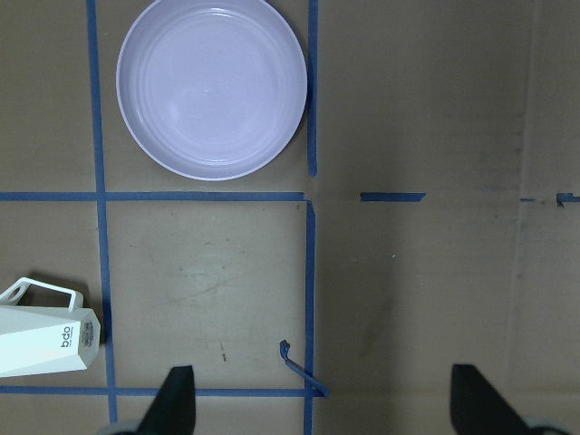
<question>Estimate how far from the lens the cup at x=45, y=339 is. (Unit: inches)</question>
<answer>Depth: 17.1in.</answer>
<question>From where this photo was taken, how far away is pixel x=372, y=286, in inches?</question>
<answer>It's 19.3in away.</answer>
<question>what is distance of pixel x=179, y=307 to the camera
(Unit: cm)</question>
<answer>The depth is 49.5cm.</answer>
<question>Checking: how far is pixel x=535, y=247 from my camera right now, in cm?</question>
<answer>Somewhere near 48.4cm.</answer>
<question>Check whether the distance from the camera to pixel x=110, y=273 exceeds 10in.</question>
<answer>Yes.</answer>
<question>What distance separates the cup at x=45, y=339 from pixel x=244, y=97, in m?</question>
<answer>The distance is about 0.330m.</answer>
